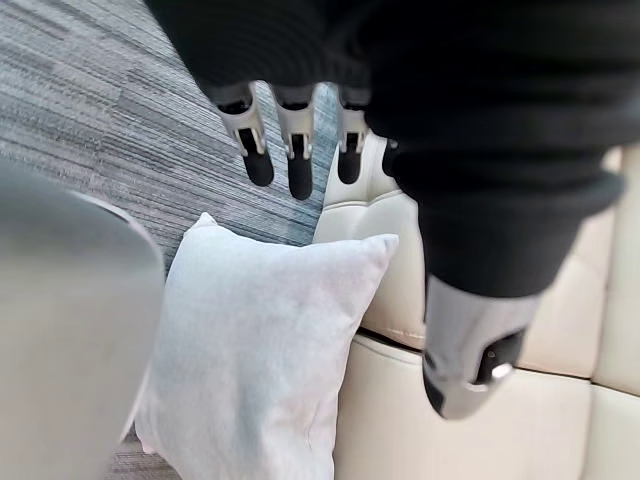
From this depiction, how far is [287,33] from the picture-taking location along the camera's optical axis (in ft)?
0.207

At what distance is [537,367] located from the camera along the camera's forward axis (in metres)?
0.501

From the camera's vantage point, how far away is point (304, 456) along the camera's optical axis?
1.075ft

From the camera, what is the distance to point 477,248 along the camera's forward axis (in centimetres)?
6.4

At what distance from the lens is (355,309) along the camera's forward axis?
14.03 inches

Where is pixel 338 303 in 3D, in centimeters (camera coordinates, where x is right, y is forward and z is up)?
(1.1, 35.6, -6.5)

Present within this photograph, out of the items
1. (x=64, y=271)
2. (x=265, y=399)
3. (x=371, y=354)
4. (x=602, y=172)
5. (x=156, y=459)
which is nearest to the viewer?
(x=602, y=172)

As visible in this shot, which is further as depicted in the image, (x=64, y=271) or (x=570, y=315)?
(x=570, y=315)

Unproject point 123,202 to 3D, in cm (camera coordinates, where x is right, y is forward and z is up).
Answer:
(-35.2, 52.3, 7.7)

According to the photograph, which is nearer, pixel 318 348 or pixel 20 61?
pixel 318 348

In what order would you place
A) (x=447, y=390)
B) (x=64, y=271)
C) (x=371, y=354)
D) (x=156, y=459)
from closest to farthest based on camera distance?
(x=447, y=390) < (x=64, y=271) < (x=371, y=354) < (x=156, y=459)

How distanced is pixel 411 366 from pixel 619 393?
2.065 ft

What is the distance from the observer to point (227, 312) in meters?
0.412

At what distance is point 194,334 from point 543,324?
550mm

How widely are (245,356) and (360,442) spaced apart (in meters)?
0.182

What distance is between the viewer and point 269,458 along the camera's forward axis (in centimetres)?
32.8

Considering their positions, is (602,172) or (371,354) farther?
(371,354)

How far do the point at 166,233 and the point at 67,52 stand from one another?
0.320 m

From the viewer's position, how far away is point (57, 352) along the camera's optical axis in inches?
5.49

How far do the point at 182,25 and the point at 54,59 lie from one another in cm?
62.8

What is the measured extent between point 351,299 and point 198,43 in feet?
1.023

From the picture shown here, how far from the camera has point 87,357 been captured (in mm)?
153

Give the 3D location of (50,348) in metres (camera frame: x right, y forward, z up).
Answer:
(-0.125, 0.136, -0.045)
